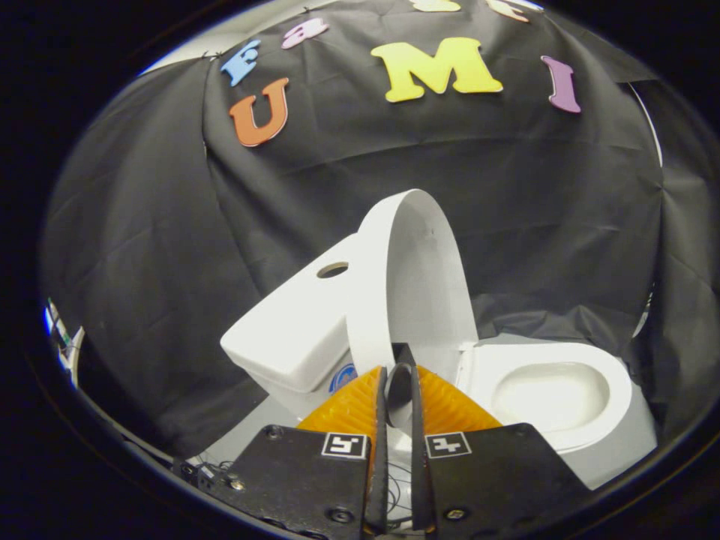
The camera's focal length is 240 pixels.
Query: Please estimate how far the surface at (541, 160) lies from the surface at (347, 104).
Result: around 75 cm
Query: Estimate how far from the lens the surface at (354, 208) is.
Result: around 91 cm
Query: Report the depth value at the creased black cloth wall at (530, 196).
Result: around 70 cm
